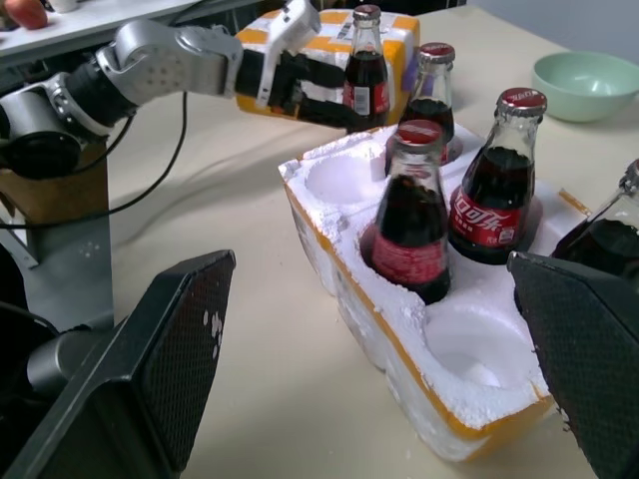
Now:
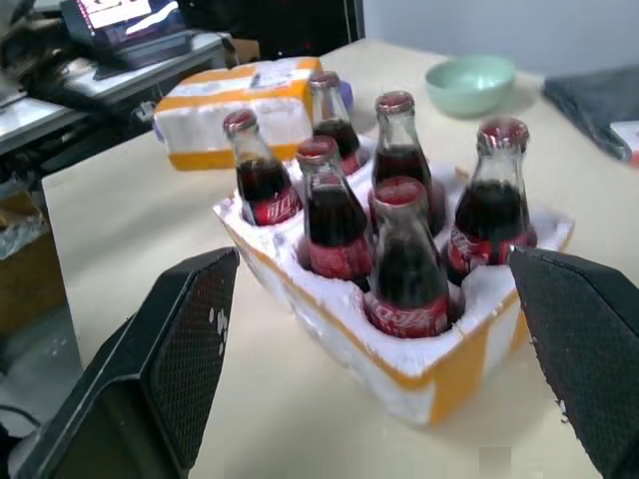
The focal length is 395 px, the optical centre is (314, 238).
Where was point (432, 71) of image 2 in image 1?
[544, 61]
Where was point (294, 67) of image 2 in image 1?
[389, 24]
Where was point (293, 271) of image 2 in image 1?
[353, 265]
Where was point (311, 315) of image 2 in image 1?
[358, 313]
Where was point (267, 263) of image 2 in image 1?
[324, 247]
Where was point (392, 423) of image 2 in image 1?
[418, 447]
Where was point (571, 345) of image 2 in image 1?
on the gripper
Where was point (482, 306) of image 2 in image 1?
hidden
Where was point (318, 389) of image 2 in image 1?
[346, 387]
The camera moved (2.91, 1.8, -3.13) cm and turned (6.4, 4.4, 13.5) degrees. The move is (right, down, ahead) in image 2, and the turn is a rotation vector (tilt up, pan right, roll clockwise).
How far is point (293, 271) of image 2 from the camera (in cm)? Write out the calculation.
In image 1: (353, 265)
Lens distortion: small
With the camera's turn undone = (353, 265) rotated by (-6.4, -4.4, -13.5) degrees = (334, 303)
Shift in x = 334 - 293 = 41 px
Pixels from centre = 334 - 314 = 20 px
Depth = (focal length · move right - pixels from centre · move ahead) / shift = (395 · 2.91 - 20 · (-3.13)) / 41 = (1149.45 - (-62.6)) / 41 = 1212.05 / 41 = 29.6 cm
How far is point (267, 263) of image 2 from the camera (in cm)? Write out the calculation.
In image 1: (324, 247)
Lens distortion: small
With the camera's turn undone = (324, 247) rotated by (-6.4, -4.4, -13.5) degrees = (301, 292)
Shift in x = 301 - 267 = 34 px
Pixels from centre = 301 - 314 = -13 px
Depth = (focal length · move right - pixels from centre · move ahead) / shift = (395 · 2.91 - (-13) · (-3.13)) / 34 = (1149.45 - 40.69) / 34 = 1108.76 / 34 = 32.6 cm
